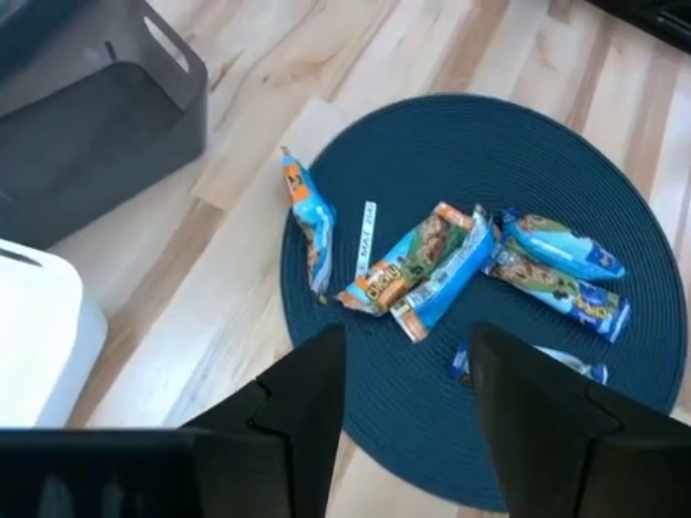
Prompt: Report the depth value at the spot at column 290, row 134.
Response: Roughly 43.1 cm from the viewpoint.

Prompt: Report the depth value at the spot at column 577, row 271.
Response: Roughly 39.7 cm from the viewpoint.

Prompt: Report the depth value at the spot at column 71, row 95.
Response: Roughly 40.9 cm from the viewpoint.

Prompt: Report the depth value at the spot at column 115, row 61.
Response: Roughly 42.6 cm from the viewpoint.

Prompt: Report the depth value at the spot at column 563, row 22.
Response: Roughly 54.5 cm from the viewpoint.

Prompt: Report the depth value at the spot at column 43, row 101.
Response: Roughly 40.3 cm from the viewpoint.

